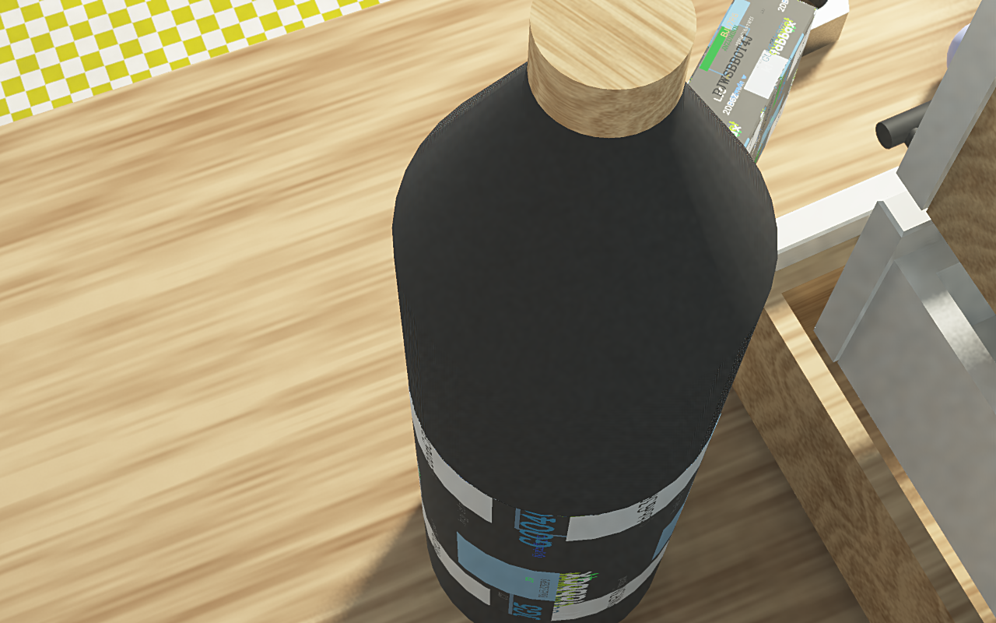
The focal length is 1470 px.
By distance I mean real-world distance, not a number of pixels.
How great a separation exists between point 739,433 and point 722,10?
198mm

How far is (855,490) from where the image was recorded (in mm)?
484

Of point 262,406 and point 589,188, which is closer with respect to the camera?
point 589,188

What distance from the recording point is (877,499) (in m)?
0.47

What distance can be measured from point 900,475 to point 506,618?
0.16 metres

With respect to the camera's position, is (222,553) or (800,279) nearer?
(800,279)

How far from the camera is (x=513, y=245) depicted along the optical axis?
297mm

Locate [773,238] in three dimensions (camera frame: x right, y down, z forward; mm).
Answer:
(62, -16, 331)

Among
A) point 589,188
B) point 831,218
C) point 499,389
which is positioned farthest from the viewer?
point 831,218

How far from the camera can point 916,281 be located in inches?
15.39

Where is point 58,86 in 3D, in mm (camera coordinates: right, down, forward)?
(-442, -226, 1479)

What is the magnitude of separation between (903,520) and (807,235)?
0.322 ft

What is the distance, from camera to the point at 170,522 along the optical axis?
1.787 feet

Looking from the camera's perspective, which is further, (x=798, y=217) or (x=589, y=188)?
(x=798, y=217)

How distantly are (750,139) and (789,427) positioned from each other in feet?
0.34

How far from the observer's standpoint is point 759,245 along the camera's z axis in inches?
12.69

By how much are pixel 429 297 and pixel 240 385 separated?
10.41 inches

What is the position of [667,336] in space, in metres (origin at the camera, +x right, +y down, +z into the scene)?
(0.036, 0.005, 0.309)

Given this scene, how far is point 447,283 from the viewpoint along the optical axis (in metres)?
0.31

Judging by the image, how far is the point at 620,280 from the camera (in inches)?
11.68

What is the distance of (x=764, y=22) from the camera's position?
0.55 metres

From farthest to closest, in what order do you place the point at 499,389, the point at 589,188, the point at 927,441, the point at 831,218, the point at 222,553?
the point at 222,553
the point at 831,218
the point at 927,441
the point at 499,389
the point at 589,188

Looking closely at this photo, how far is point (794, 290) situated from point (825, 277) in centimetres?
1.3
